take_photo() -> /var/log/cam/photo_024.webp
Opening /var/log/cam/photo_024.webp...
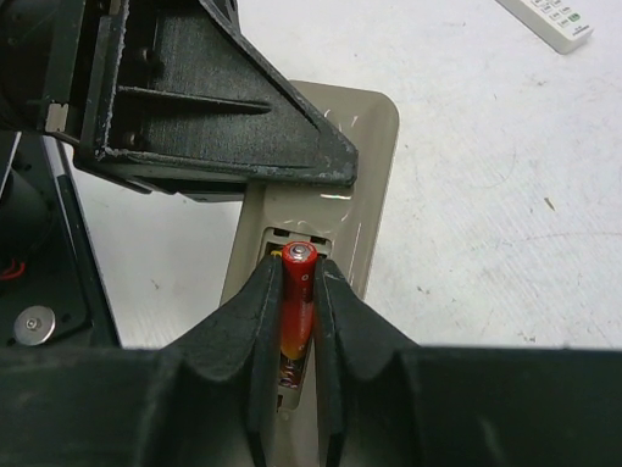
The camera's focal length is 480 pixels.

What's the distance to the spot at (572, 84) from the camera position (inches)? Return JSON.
{"answer_in": 17.1}

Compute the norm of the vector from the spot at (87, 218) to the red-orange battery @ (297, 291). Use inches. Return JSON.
{"answer_in": 12.0}

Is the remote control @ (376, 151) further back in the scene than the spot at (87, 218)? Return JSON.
{"answer": false}

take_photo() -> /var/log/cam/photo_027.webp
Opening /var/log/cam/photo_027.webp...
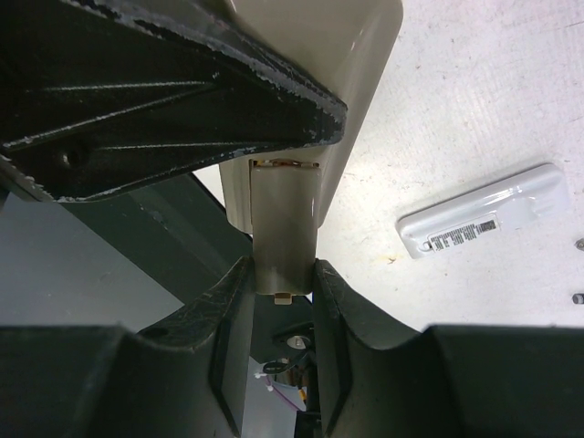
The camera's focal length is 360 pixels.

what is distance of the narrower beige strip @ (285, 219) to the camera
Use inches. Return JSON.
{"answer_in": 5.0}

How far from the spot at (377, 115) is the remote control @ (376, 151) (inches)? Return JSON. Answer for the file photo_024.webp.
{"answer_in": 0.5}

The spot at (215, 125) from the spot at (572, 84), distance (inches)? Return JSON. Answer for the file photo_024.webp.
{"answer_in": 15.8}

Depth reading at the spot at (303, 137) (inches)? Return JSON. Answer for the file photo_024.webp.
{"answer_in": 6.1}

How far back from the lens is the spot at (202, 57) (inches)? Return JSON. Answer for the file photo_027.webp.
{"answer_in": 2.8}

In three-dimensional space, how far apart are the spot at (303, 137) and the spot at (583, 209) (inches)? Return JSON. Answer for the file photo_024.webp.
{"answer_in": 12.6}

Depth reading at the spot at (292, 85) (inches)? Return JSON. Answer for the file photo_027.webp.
{"answer_in": 3.2}

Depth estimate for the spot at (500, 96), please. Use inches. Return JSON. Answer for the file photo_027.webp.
{"answer_in": 9.8}

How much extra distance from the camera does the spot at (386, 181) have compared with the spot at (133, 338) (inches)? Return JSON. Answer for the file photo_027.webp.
{"answer_in": 10.4}

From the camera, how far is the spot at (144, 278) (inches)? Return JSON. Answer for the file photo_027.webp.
{"answer_in": 16.1}

